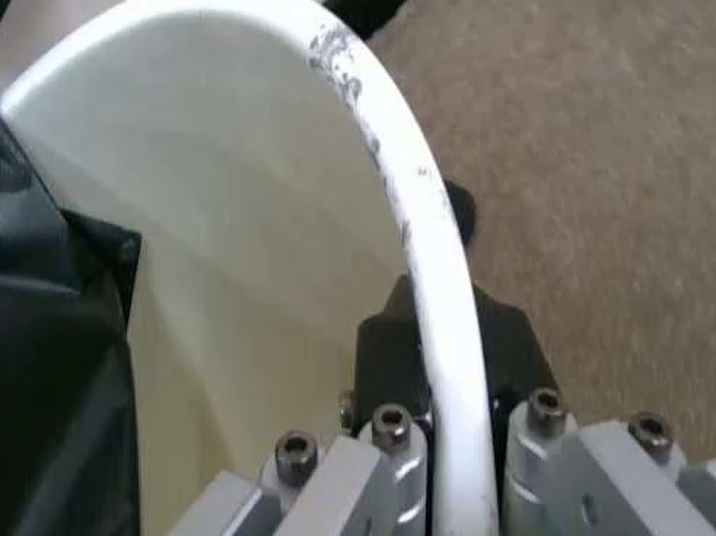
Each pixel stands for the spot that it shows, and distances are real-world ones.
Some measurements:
**Question:** Measure point (620, 347) to point (72, 121), straight line.
**Answer:** It's about 12.5 in.

**Question:** Measure point (677, 302) to point (121, 73), straight line.
**Answer:** It's about 12.7 in.

**Question:** Measure point (121, 203) to point (554, 35), straight line.
**Answer:** It's about 13.9 in.

**Question:** Which one is less deep in the scene, point (554, 35) or point (677, 302)?
**Answer:** Should be point (677, 302).

**Question:** ok so point (72, 121) and point (588, 380), which one is further away from the camera in this shot
**Answer:** Point (588, 380), by depth.

**Question:** Between point (121, 73) and point (620, 347), what's closest to the camera?
**Answer:** That's point (121, 73).

**Question:** depth of point (121, 203)
**Answer:** That's 7.9 in.

